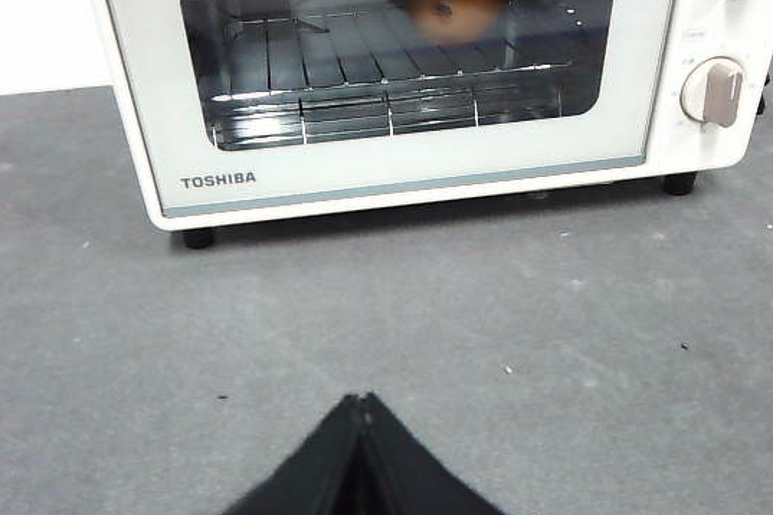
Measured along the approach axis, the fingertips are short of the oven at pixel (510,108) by 28.3 centimeters.
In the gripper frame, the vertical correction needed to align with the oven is 3.3 centimeters up.
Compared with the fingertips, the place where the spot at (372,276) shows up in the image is higher.
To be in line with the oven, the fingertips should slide 8.6 centimeters to the right.
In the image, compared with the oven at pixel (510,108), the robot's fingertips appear lower.
